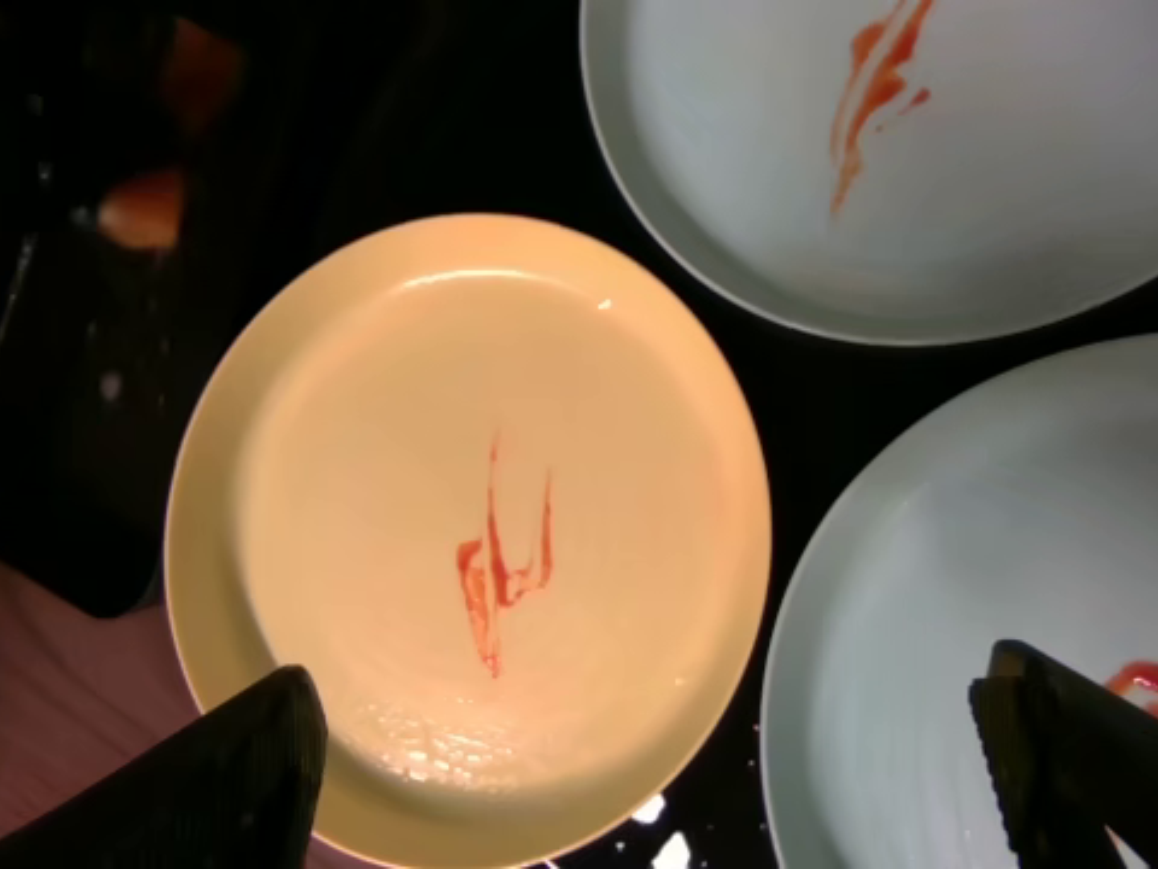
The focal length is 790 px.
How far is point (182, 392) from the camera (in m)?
0.300
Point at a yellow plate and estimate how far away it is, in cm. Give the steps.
Location: (469, 527)
Endpoints: (263, 309), (678, 766)
Span in the image = sqrt((678 - 263)**2 + (766 - 309)**2) = 617 px
Actual span ~ 18.4 cm
Depth = focal length * actual span / span in the image = 790 * 18.4 / 617 = 23.6 cm
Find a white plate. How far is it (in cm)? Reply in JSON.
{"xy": [1123, 117], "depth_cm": 18.2}
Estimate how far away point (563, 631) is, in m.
0.226
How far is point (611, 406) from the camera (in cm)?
22.8
